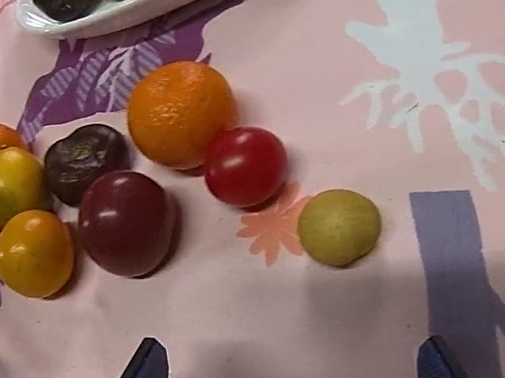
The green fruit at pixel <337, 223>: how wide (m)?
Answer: Best guess: 0.027 m.
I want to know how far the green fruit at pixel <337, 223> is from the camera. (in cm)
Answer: It's 13.5 cm away.
